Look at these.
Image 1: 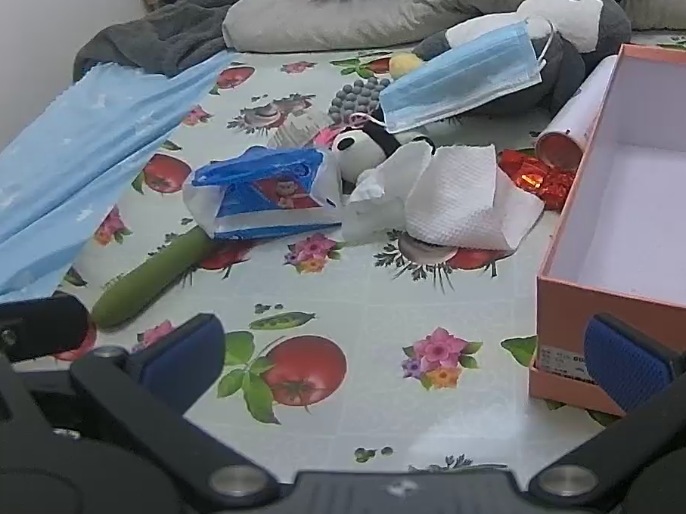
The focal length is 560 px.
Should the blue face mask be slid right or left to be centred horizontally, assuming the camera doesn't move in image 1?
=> left
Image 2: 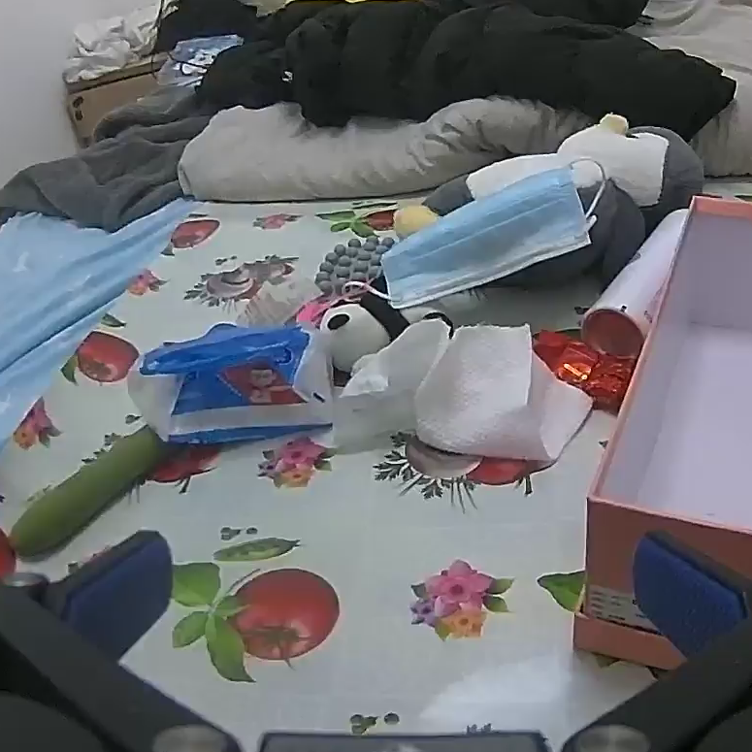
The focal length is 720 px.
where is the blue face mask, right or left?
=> right
